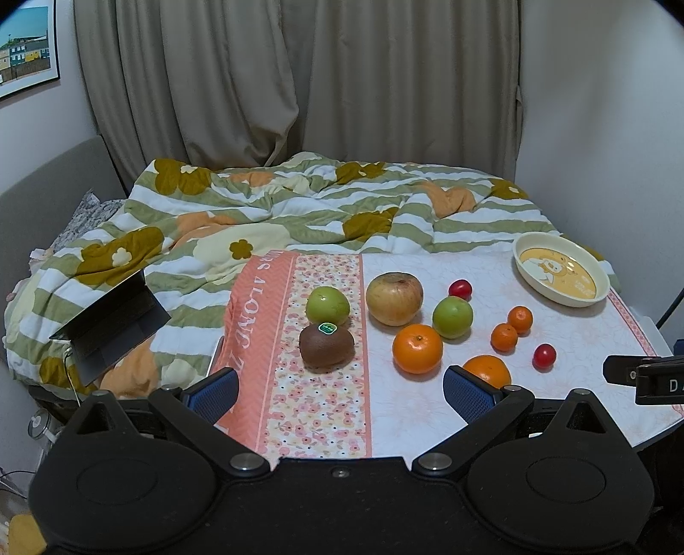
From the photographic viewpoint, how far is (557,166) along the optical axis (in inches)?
40.98

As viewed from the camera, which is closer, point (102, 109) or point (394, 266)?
point (394, 266)

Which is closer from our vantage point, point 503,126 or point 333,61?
point 333,61

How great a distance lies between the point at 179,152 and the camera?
1.330m

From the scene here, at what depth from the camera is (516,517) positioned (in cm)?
4.0

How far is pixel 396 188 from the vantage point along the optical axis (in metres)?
1.156

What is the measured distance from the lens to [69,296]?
2.180ft

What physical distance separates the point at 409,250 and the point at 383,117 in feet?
3.124

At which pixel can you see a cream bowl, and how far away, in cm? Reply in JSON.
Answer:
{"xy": [559, 276], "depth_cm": 47.4}

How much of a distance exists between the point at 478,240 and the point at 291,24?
1.223 meters

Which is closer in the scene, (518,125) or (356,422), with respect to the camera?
(356,422)

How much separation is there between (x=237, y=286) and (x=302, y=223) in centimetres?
58.1

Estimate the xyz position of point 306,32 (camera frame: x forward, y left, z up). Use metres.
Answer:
(1.049, 0.157, 1.178)

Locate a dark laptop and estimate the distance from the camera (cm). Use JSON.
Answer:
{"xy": [111, 319], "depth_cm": 69.8}

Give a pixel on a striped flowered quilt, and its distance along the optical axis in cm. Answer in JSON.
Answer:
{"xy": [299, 204], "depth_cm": 103.5}

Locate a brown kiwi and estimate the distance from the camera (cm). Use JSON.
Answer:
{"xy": [326, 345], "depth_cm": 35.3}

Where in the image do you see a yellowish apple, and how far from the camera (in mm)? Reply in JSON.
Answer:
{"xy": [395, 298], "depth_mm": 377}

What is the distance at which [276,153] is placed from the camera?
138.1 cm

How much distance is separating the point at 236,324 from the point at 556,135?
4.552ft

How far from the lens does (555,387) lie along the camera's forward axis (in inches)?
12.74

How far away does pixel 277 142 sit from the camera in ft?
4.341

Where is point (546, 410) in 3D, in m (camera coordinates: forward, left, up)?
(0.084, -0.067, -0.037)
